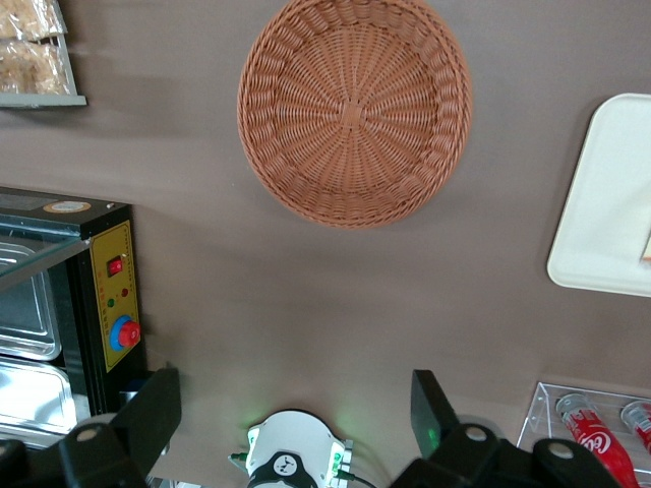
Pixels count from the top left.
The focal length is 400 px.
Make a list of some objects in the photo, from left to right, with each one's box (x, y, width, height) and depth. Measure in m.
- packaged bread: [0, 41, 70, 54]; 0.541 m
- black toaster oven: [0, 187, 147, 262]; 0.592 m
- gray rack: [0, 35, 87, 74]; 0.505 m
- round wicker basket: [238, 0, 233, 229]; 0.538 m
- clear plastic bin: [518, 382, 133, 101]; 0.674 m
- white rectangular tray: [547, 94, 104, 202]; 0.550 m
- red soda bottle: [556, 393, 83, 95]; 0.617 m

